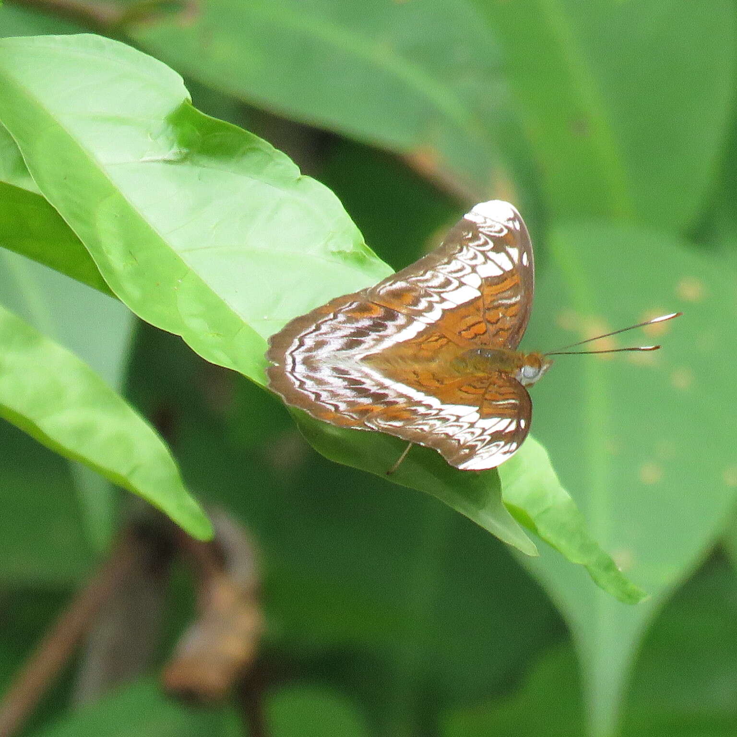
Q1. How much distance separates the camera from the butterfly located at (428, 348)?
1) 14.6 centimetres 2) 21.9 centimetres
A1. 2)

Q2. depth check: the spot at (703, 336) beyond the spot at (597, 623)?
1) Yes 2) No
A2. 1)

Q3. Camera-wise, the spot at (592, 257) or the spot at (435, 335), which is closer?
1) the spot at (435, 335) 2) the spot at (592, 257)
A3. 1)

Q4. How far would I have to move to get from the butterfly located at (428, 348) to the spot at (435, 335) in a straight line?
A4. 0.3 centimetres.

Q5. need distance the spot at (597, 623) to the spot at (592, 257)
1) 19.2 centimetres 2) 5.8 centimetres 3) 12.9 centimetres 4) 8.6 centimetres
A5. 4)

